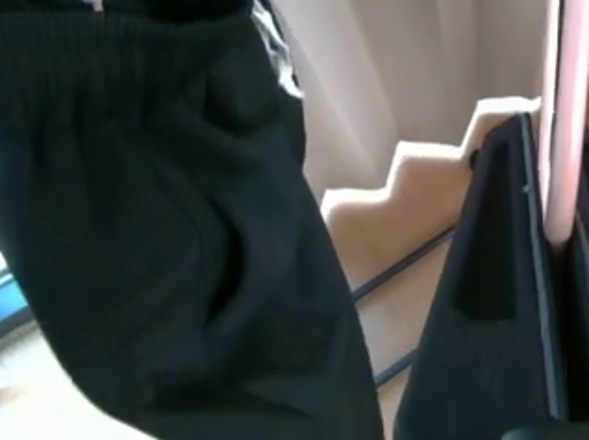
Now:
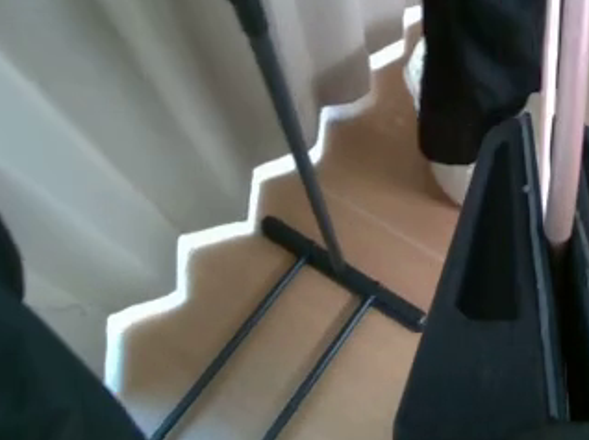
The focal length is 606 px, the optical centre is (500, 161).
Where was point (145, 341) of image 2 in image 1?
[347, 223]
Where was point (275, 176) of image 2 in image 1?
[496, 113]
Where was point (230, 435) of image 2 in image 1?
[392, 331]
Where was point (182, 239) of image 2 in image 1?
[401, 144]
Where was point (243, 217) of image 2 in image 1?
[457, 142]
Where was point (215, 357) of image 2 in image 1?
[399, 259]
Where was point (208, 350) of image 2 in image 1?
[394, 250]
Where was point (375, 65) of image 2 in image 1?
out of view
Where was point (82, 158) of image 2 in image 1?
[356, 56]
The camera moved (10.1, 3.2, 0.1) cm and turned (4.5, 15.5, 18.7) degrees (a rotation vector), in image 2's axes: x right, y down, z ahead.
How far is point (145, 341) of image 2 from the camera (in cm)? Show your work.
Same point in image 1: (347, 223)
Lens distortion: too large to triangulate
Depth ≈ 111.1 cm
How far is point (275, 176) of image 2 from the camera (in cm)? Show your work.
Same point in image 1: (496, 113)
Lens distortion: small
Without the rotation = (496, 113) rotated by (-4.5, -15.5, -18.7) degrees = (323, 190)
Shift in x = 323 - 275 = 48 px
Pixels from centre = 323 - 500 = -177 px
Depth = (focal length · move right - pixels from centre · move ahead) / shift = (606 · 10.1 - (-177) · 0.1) / 48 = (6120.6 - (-17.7)) / 48 = 6138.3 / 48 = 127.9 cm
